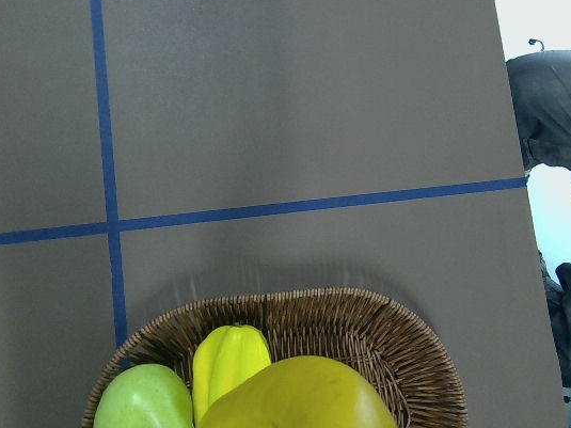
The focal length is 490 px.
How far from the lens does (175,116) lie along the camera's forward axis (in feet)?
1.506

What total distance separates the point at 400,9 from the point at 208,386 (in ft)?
1.320

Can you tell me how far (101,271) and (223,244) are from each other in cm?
10.8

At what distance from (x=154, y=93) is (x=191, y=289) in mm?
185

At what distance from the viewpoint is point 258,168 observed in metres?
0.464

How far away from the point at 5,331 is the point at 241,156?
0.252m

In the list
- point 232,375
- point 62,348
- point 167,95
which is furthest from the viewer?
point 167,95

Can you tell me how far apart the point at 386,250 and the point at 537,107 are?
575 mm

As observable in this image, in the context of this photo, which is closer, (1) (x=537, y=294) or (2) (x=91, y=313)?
(2) (x=91, y=313)

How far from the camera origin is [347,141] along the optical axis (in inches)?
18.80

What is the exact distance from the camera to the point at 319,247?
46.4 centimetres

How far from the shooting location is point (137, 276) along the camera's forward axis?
44.1cm

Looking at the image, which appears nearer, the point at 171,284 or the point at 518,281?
the point at 171,284

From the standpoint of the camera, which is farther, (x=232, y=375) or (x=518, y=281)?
(x=518, y=281)

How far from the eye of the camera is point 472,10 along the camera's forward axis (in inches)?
19.99

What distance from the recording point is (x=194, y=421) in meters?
0.378

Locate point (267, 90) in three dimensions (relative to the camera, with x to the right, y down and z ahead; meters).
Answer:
(-0.017, -0.119, 0.472)

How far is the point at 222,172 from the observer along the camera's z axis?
460mm

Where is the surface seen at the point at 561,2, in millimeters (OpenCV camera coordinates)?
(585, -447, 1016)

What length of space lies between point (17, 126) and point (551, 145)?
2.811 feet

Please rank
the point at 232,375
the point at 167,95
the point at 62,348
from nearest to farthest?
the point at 232,375 < the point at 62,348 < the point at 167,95

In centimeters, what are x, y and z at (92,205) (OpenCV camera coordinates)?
(-17.2, -0.8, 44.3)

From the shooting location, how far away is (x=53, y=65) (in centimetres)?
45.0
